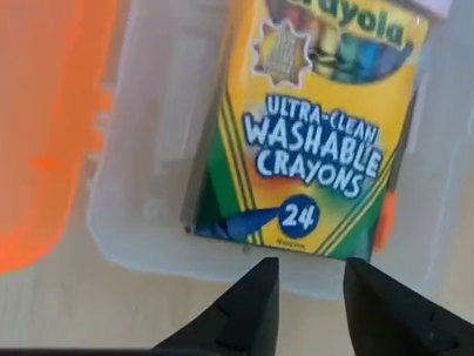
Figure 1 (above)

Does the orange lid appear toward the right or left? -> Left.
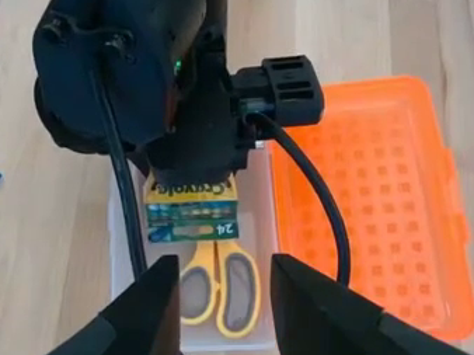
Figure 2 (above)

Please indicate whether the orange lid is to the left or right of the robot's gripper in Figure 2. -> Right.
